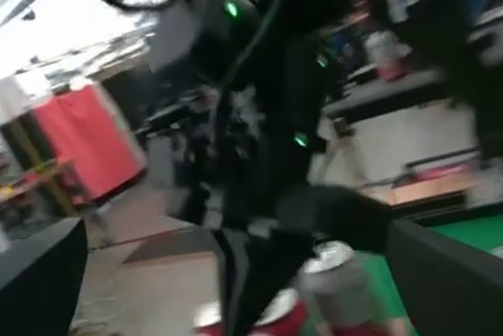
Calculate the gripper-frame translation, excluding approach, that aligns the gripper with the Red Bull can @ (333, 275). Measure in inches.
4.8in right, 7.8in down

Still short of the Red Bull can @ (333, 275) after the jaws advance 5in straight ahead? Answer yes or no.
yes

